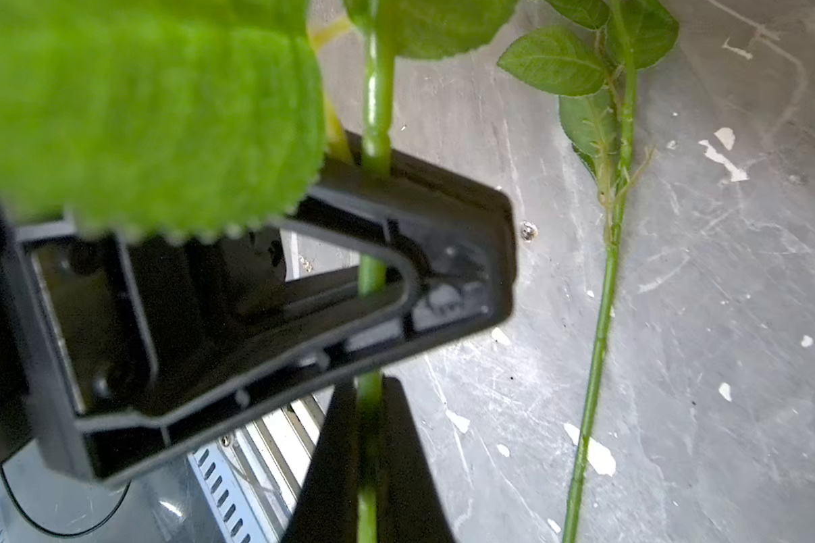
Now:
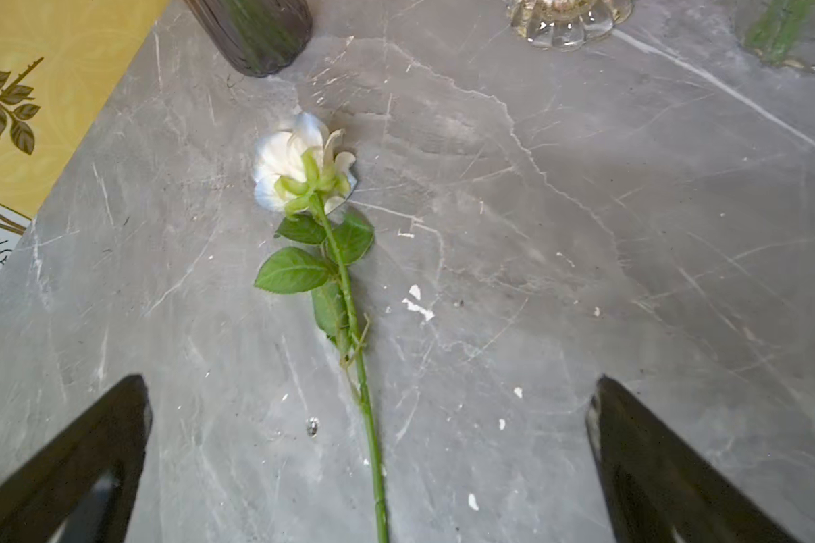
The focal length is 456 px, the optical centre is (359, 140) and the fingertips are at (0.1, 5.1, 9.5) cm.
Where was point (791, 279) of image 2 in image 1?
out of view
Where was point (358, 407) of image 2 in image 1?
[602, 243]
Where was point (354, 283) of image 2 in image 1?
[635, 99]
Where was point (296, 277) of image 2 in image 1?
[563, 72]
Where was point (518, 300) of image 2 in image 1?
out of view
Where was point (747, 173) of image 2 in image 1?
out of view
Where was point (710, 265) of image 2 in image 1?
out of view
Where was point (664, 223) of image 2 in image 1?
out of view
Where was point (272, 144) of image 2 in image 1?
out of view
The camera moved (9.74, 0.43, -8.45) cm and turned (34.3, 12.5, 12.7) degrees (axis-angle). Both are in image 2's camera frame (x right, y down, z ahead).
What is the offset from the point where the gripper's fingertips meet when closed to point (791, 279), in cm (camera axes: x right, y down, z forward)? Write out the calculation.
Match in image 1: out of view, so can't triangulate
Depth by eye ≈ 22.4 cm
Right of the camera ≈ 21.2 cm
Down from the camera ≈ 6.4 cm
From the fingertips = (right, down, depth) - fingertips = (21.2, 6.4, 22.4) - (0.1, 5.1, 9.5) = (21.1, 1.3, 12.9) cm
If I closed now, would that point be between the fingertips? no
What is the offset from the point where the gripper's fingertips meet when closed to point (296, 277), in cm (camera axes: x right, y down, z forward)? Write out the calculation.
Match in image 1: (563, 72)
Lens distortion: small
Corrected for the turn = (563, 72) rotated by (-34.3, -12.5, -12.7) degrees = (472, 319)
Disparity in x = 472 - 296 = 176 px
Pixels from centre = 472 - 359 = 113 px
Depth = (focal length * move right - pixels from centre * move ahead) / disparity = (456 * 9.74 - 113 * (-8.45)) / 176 = (4441.44 - (-954.85)) / 176 = 5396.29 / 176 = 30.7 cm
Right of the camera ≈ -4.2 cm
Down from the camera ≈ 8.6 cm
From the fingertips = (right, down, depth) - fingertips = (-4.2, 8.6, 30.7) - (0.1, 5.1, 9.5) = (-4.3, 3.5, 21.2) cm
If I closed now, would that point be between the fingertips? no
